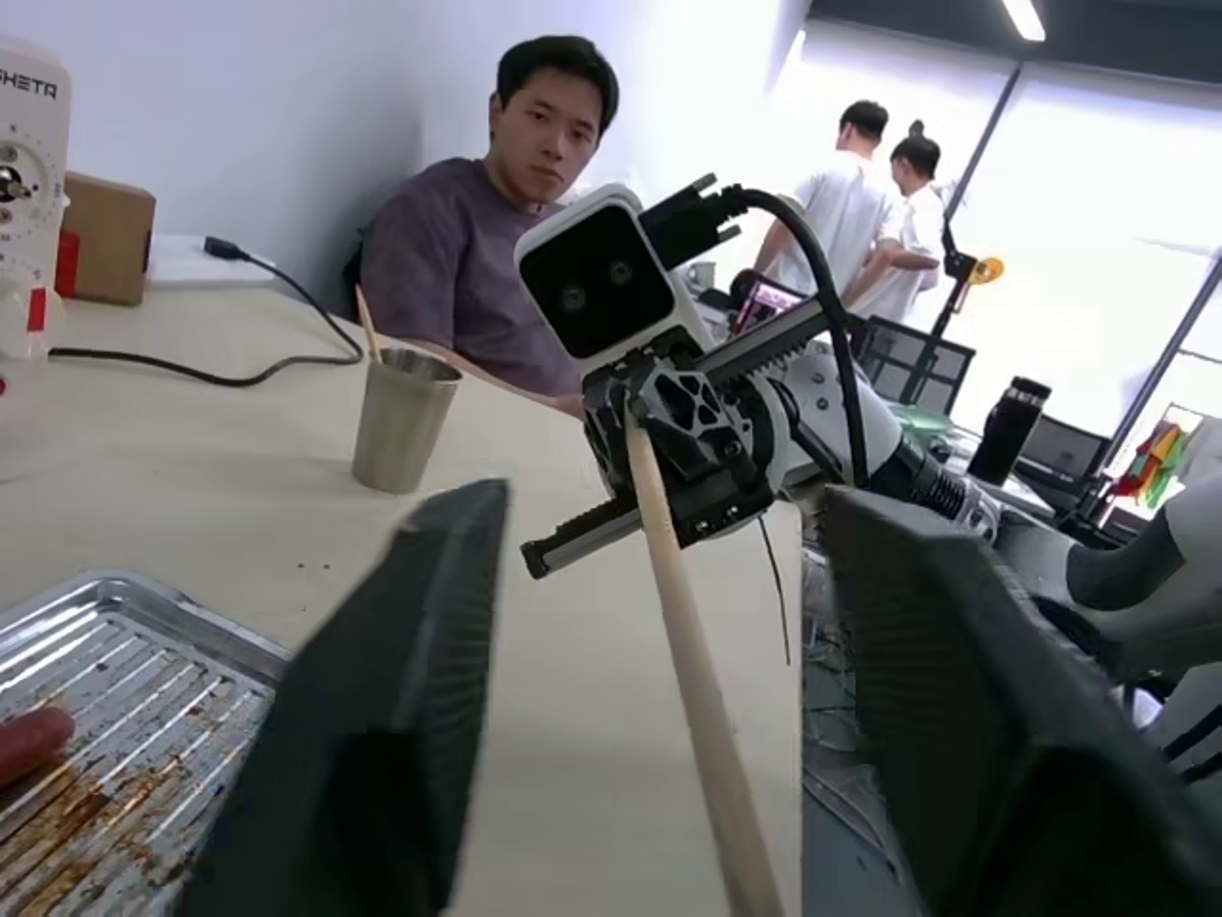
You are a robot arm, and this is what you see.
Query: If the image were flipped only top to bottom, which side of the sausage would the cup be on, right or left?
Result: Right.
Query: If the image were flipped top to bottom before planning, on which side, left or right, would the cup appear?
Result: Left.
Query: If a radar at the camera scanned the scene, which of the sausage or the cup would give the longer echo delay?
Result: The cup.
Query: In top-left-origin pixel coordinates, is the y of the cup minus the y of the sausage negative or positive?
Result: Negative.
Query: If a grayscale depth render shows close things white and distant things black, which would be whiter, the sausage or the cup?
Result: The sausage.
